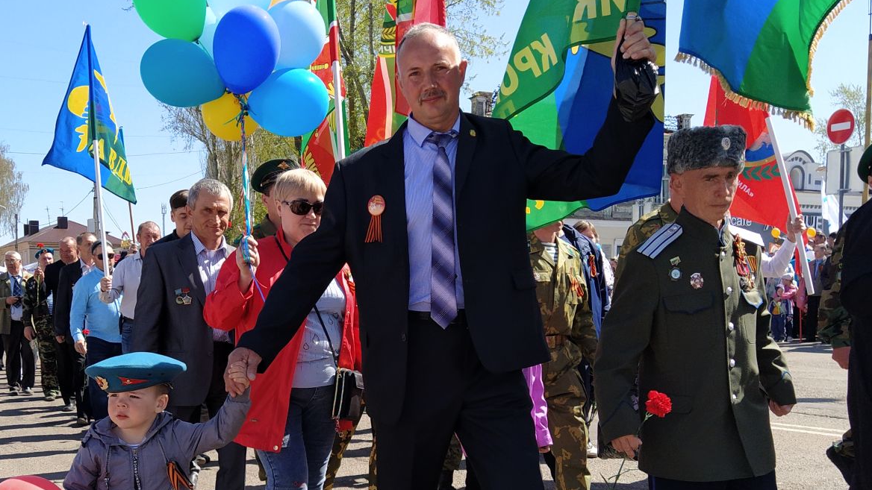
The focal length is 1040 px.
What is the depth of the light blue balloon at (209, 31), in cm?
693.0
